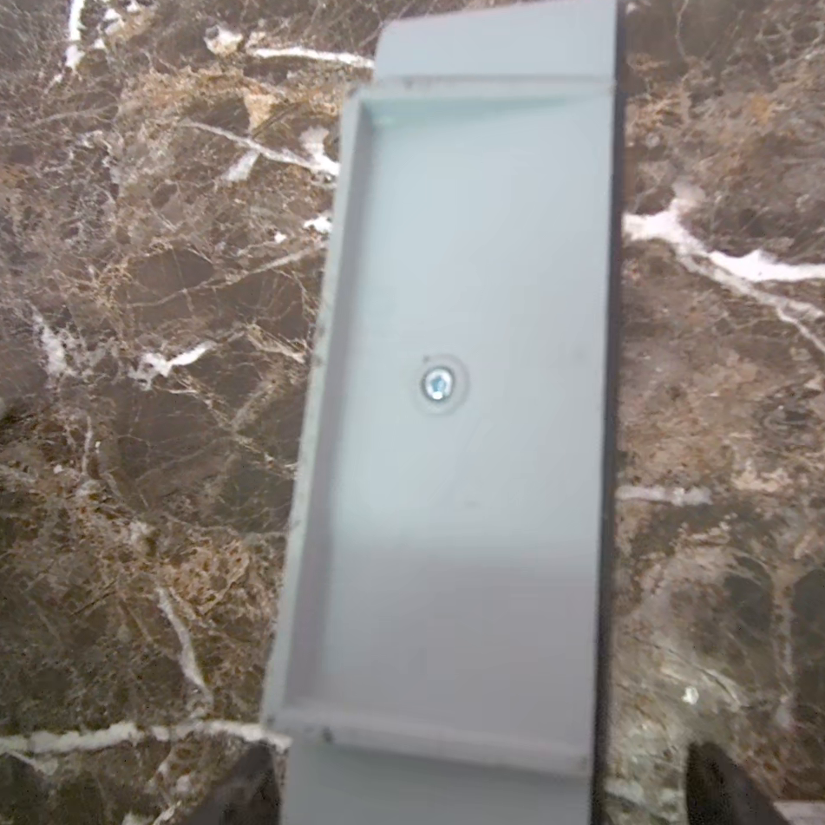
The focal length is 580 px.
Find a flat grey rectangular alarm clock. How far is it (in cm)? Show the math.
Location: (461, 421)
Edge pixels: (298, 469), (613, 481)
Size in pixels = √((613 - 298)² + (481 - 469)²) = 315 px
Real size ≈ 4.2 cm
Depth = focal length × real size / size in pixels = 580 × 4.2 / 315 = 7.7 cm
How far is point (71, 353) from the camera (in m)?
0.213
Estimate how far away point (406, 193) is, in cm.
8.7
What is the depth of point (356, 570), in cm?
7.6
